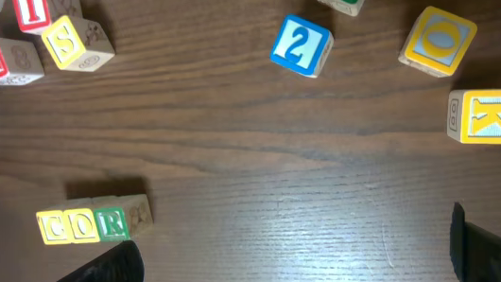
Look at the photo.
Query: If the gripper were to line up with the yellow block at (61, 40), would it shift left or right?
Result: Left
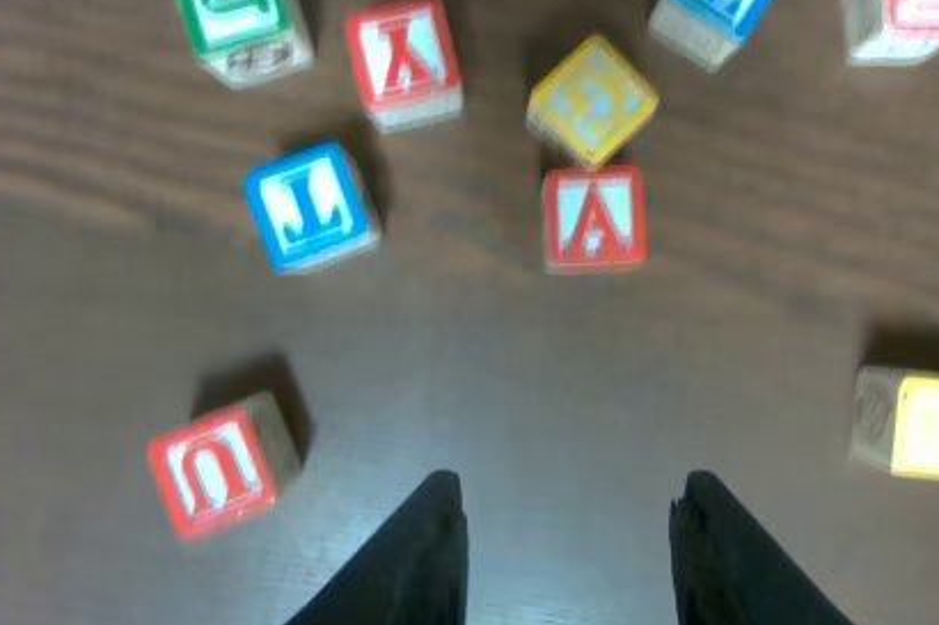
Query: If the gripper were to line up with the yellow block at (596, 99), would it shift left or right?
Result: Right
